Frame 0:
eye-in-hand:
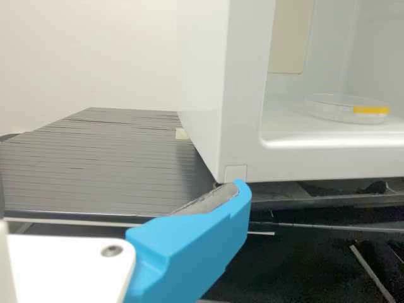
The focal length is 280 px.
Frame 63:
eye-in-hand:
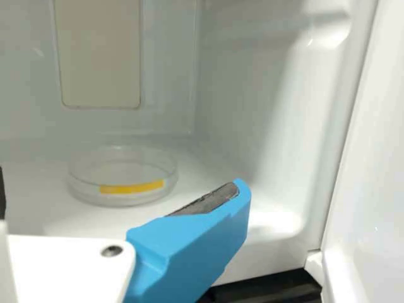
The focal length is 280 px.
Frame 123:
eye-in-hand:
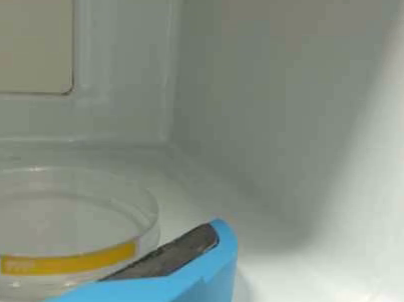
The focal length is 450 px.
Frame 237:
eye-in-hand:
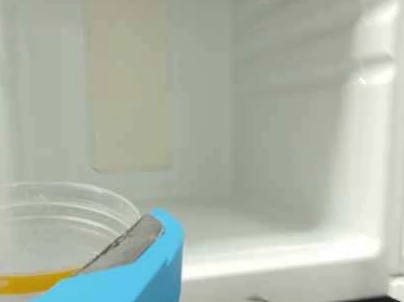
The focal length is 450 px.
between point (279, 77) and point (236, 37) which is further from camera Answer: Point (236, 37)
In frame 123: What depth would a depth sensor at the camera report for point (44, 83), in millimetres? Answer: Approximately 312 mm
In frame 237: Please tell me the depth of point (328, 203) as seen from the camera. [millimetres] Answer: Approximately 385 mm
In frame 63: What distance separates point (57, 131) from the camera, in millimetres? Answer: Approximately 369 mm
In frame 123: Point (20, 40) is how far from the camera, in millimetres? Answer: Approximately 299 mm
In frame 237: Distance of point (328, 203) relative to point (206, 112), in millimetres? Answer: Approximately 215 mm
